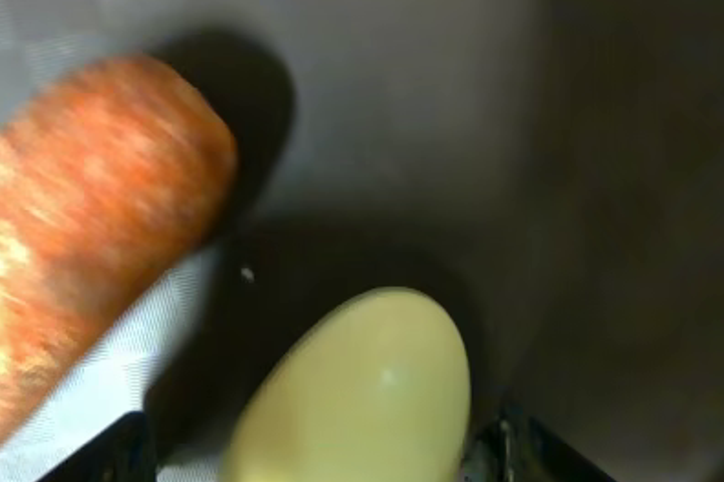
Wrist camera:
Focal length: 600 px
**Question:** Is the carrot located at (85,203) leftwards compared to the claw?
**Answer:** Yes

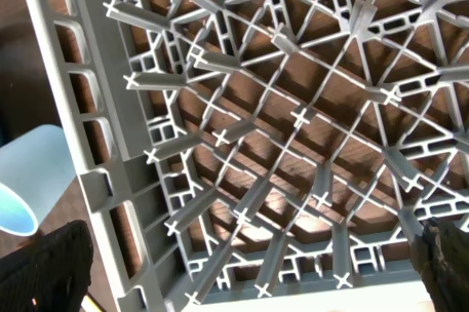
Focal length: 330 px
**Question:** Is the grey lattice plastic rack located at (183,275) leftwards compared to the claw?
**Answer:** Yes

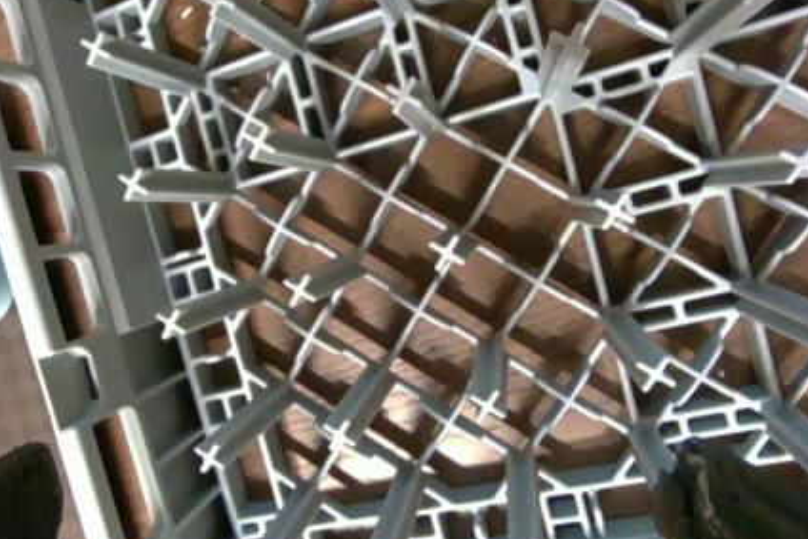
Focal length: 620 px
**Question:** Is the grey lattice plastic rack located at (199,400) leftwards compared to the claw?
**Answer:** Yes

